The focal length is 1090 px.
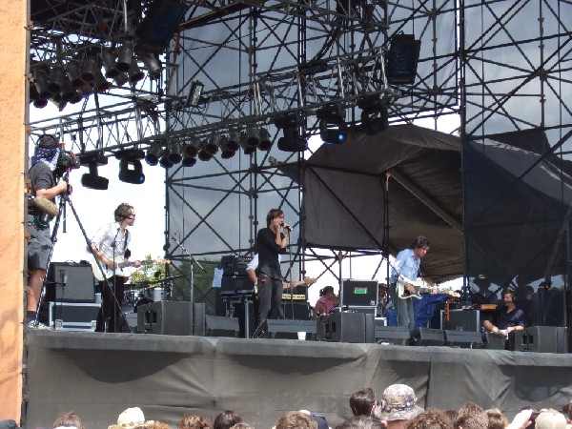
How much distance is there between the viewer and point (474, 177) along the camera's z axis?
782 inches

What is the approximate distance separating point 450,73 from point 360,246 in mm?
4502

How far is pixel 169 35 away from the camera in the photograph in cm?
1833

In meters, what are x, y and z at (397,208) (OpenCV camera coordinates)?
(2.58, -0.14, 25.23)

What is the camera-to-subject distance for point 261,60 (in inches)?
939

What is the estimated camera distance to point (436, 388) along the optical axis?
1060cm

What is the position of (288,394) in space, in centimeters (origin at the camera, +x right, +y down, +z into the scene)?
(2, 153, 923)

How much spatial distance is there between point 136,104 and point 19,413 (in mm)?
14715

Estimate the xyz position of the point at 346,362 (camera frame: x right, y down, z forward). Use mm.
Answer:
(539, 1319, 9664)

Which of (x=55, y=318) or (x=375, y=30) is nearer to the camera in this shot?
(x=55, y=318)

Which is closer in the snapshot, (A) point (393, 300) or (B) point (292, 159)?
(A) point (393, 300)

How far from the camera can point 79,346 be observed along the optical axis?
793cm

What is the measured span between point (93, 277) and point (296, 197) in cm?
1031

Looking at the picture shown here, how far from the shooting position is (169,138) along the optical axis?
21.6m

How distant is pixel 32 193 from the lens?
9.14m

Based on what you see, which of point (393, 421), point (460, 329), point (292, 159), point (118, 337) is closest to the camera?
point (393, 421)

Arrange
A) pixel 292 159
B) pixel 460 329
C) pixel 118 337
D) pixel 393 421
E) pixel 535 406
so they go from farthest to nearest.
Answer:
pixel 292 159 → pixel 460 329 → pixel 535 406 → pixel 118 337 → pixel 393 421

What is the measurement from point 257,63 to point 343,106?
16.1 ft

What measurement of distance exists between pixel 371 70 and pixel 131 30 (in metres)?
4.33

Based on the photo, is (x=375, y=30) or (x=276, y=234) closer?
(x=276, y=234)

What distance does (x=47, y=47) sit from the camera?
21375 millimetres

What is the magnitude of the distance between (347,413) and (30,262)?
3044mm

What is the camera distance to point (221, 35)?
2452cm
